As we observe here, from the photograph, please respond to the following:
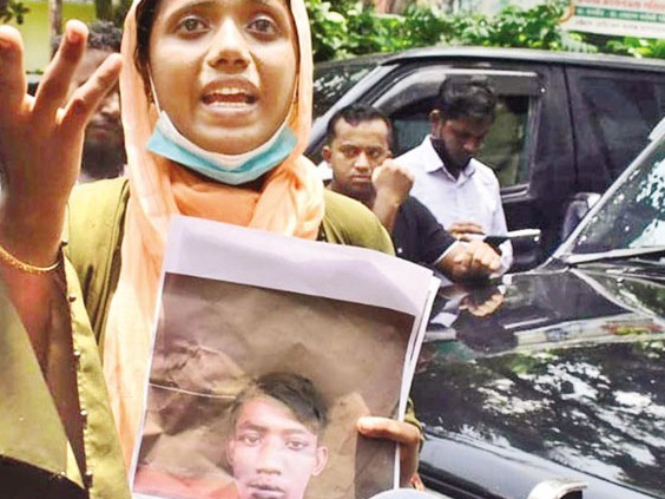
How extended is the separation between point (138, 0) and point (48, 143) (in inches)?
18.6

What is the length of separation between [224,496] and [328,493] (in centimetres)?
13

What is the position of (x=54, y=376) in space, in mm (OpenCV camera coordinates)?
(-339, 156, 1504)

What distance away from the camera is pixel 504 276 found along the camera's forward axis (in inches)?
136

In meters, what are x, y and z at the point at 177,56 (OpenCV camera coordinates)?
(-0.21, -0.27, 1.70)

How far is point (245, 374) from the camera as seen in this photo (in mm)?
1546

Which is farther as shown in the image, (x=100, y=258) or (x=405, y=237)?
(x=405, y=237)

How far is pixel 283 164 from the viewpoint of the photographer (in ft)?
5.85

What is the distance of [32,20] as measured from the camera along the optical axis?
21.2m

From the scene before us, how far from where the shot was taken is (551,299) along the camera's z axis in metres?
3.02

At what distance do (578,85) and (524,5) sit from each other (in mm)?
3347

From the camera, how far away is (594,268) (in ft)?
10.7

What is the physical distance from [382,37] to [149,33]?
757 cm

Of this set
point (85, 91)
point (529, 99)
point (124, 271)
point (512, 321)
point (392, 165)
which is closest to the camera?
point (85, 91)

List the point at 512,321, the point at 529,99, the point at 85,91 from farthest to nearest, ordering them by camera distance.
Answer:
the point at 529,99
the point at 512,321
the point at 85,91

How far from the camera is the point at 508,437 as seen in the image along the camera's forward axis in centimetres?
217

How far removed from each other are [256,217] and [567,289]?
1531 millimetres

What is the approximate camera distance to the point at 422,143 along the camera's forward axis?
5.51 m

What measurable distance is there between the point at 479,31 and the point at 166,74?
7.39 metres

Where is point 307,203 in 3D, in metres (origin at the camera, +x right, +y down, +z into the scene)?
(-0.04, -0.07, 1.76)

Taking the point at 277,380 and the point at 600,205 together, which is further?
the point at 600,205

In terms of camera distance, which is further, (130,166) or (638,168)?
(638,168)

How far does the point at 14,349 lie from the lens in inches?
56.1
